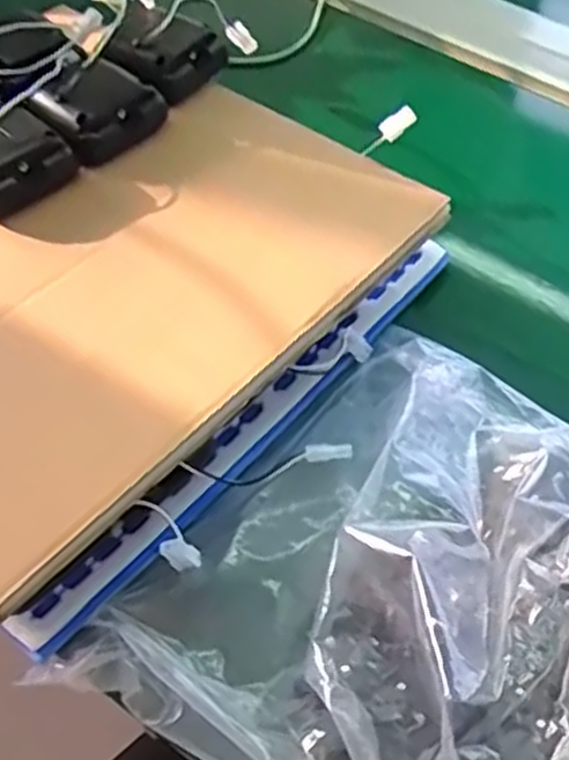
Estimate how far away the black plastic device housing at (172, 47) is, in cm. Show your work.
Edges: (123, 16), (210, 80)
Actual span ≈ 7.0 cm
Apparent span = sqrt((210 - 123)^2 + (80 - 16)^2) = 108 px
Focal length ≈ 840 px
Distance = focal length * actual span / apparent span = 840 * 7.0 / 108 = 54.4 cm
